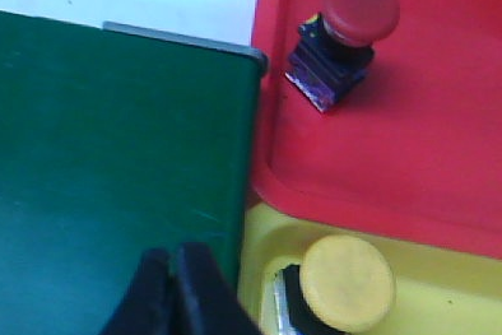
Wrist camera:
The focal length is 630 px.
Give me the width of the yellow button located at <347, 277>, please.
Just about 3.5 centimetres.
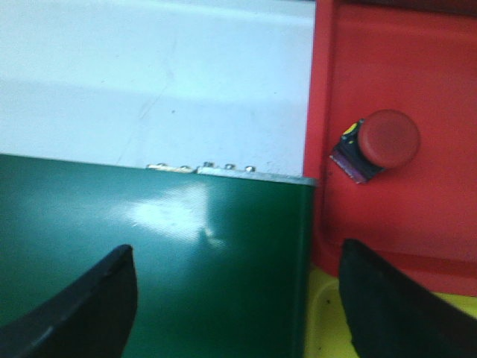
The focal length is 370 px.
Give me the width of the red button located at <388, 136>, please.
Just about 3.7 centimetres.
